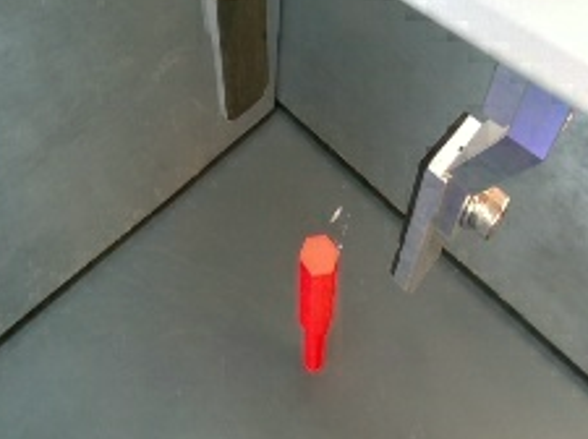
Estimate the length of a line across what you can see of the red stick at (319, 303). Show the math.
Actual size ≈ 2.2 cm
Opposite edges: (299, 303), (335, 303)
Size in the image = 335 - 299 = 36 px
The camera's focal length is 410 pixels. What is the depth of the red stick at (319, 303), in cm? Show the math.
Depth = focal length × actual size / size in the image = 410 × 2.2 / 36 = 25.1 cm
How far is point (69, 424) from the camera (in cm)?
28.9
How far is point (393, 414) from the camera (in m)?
0.292
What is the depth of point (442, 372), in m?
0.307
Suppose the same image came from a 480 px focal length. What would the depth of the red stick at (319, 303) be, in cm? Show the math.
Depth = focal length × actual size / size in the image = 480 × 2.2 / 36 = 29.3 cm
